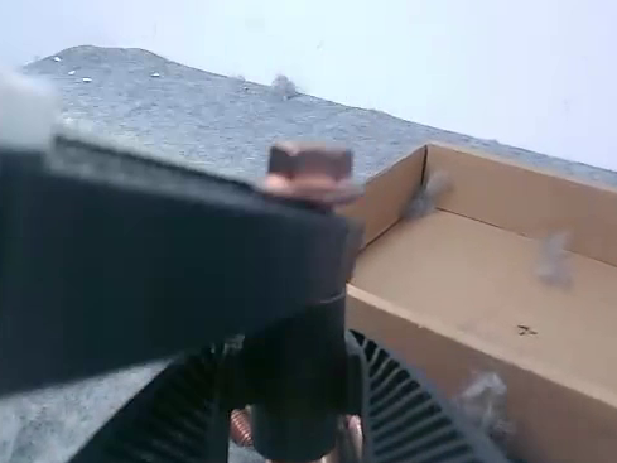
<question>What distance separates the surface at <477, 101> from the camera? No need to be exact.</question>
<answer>~43 centimetres.</answer>
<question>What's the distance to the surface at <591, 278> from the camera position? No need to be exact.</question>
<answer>~28 centimetres.</answer>
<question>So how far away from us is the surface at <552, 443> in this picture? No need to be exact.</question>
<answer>~18 centimetres.</answer>
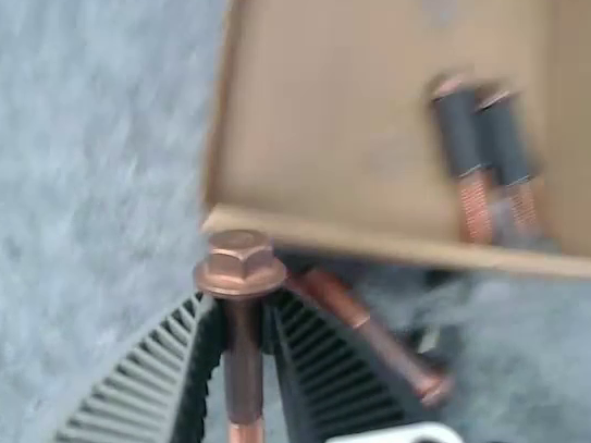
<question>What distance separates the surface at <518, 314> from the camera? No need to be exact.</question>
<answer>~20 centimetres.</answer>
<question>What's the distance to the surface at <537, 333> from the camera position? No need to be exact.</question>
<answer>~19 centimetres.</answer>
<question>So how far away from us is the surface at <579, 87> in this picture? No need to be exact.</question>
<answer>~22 centimetres.</answer>
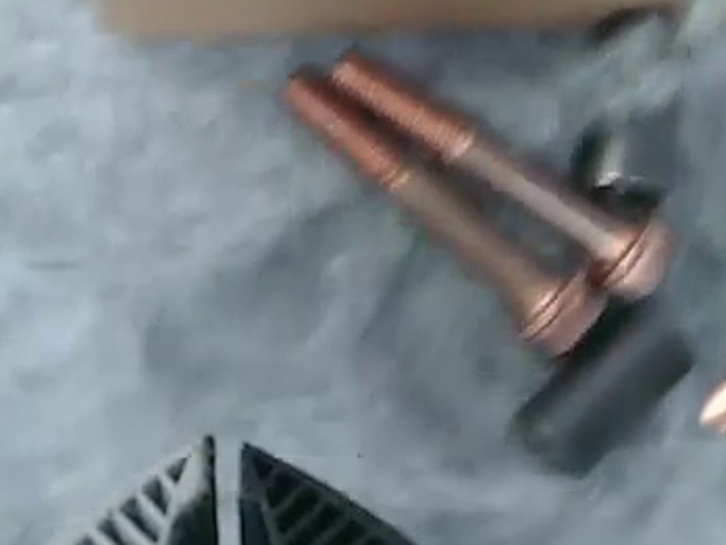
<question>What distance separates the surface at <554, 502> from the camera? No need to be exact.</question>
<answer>~18 centimetres.</answer>
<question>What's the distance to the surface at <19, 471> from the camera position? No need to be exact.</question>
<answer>~18 centimetres.</answer>
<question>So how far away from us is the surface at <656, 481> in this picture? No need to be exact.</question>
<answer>~18 centimetres.</answer>
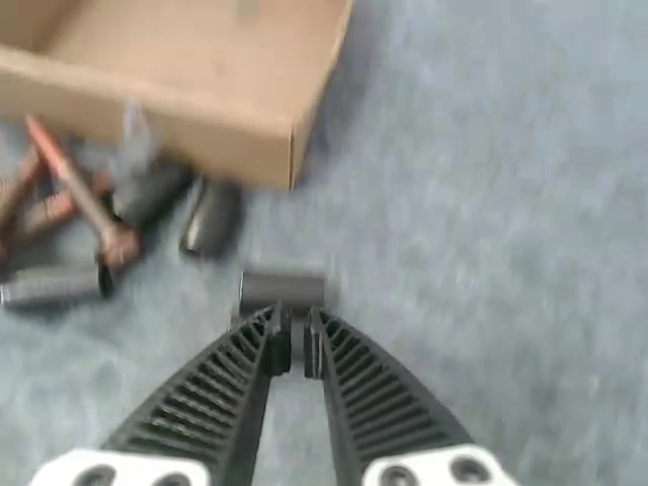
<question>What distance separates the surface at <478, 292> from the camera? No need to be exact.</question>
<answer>~21 centimetres.</answer>
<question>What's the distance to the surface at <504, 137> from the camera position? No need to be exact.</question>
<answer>~26 centimetres.</answer>
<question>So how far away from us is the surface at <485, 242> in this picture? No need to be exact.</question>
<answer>~22 centimetres.</answer>
